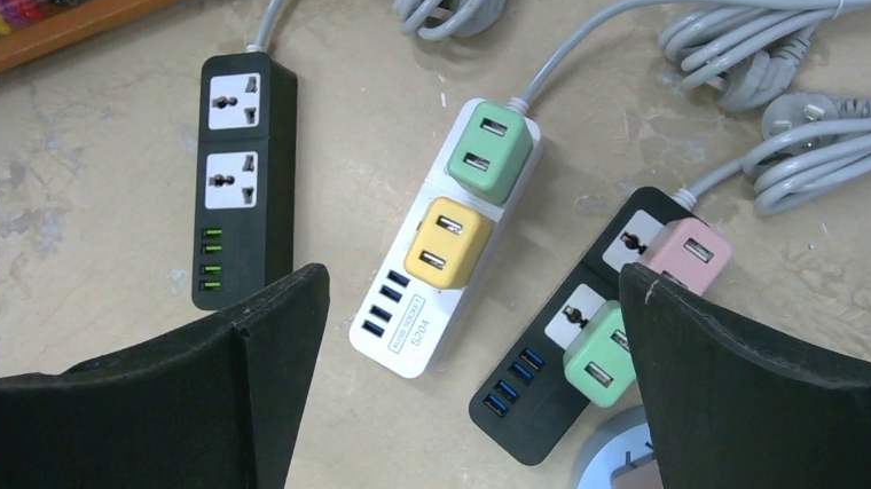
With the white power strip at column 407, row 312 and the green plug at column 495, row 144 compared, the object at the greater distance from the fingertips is the white power strip.
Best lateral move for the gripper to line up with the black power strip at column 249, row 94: left.
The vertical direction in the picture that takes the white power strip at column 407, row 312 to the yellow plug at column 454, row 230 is up.
